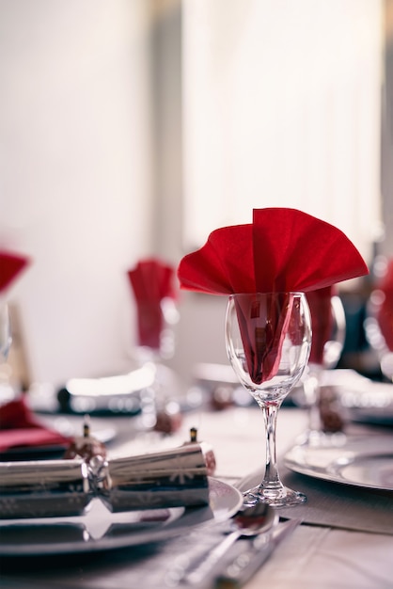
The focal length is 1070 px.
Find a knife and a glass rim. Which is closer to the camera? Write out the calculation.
Knife: at (253, 558), depth ≈ 75.7 cm
Glass rim: at (267, 293), depth ≈ 93.6 cm
Compare the depths: 75.7 < 93.6
Closer to the camera: knife
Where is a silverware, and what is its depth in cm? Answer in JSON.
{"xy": [240, 529], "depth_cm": 81.3}
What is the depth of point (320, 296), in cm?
126.8
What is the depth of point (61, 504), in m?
0.829
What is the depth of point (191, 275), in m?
0.997
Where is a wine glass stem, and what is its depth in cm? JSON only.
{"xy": [271, 446], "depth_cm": 95.1}
